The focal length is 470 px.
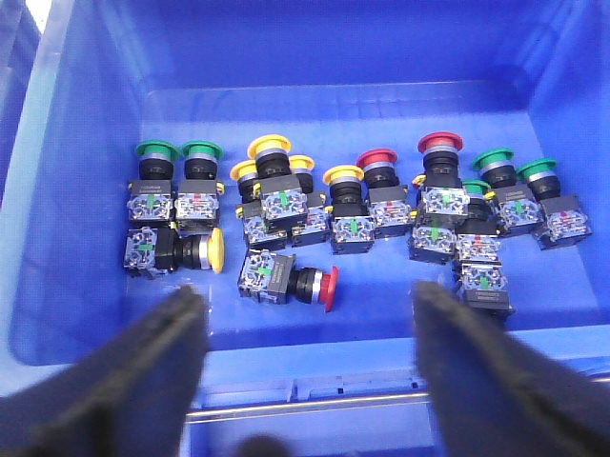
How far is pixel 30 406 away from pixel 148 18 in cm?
39.6

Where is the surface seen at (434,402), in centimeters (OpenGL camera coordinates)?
(2.9, -4.4, -10.7)

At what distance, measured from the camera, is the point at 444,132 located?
0.401 m

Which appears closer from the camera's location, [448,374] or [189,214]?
[448,374]

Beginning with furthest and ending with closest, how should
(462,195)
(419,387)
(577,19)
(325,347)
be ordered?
(577,19)
(462,195)
(419,387)
(325,347)

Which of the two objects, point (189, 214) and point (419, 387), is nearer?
point (419, 387)

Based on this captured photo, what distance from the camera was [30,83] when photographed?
0.930ft

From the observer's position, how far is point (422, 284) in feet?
0.379

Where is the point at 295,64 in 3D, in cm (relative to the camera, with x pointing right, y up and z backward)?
(-1.0, 14.2, -46.5)

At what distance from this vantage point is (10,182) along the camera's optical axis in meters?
0.251

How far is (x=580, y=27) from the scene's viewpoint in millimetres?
404

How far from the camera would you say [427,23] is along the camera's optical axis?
433mm

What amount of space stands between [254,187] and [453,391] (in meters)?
0.301

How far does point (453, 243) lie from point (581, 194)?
126mm

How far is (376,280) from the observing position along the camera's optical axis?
405 millimetres

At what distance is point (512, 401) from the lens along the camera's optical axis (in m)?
0.078

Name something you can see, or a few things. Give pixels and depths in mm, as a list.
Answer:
- blue crate [86,315]: 304 mm

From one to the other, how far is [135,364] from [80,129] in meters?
0.276
